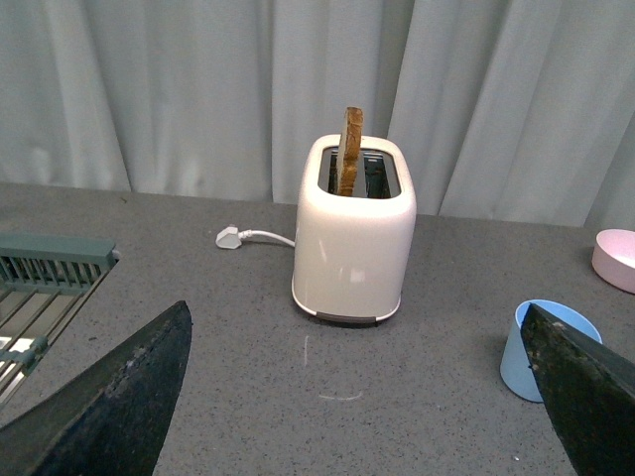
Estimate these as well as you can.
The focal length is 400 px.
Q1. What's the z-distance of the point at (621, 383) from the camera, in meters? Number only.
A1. 0.071

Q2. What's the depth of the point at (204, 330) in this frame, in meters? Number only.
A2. 0.470

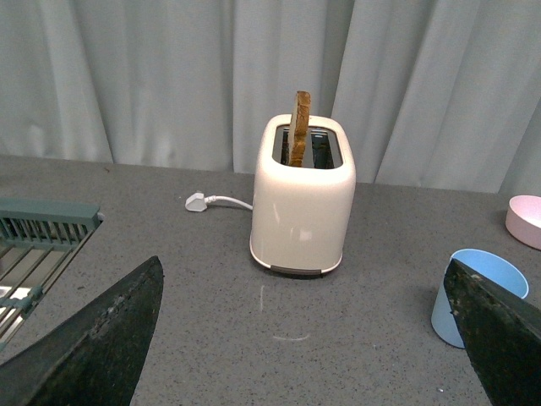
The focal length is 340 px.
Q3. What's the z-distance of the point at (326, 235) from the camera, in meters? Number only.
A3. 0.443

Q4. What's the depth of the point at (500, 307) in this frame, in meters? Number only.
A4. 0.078

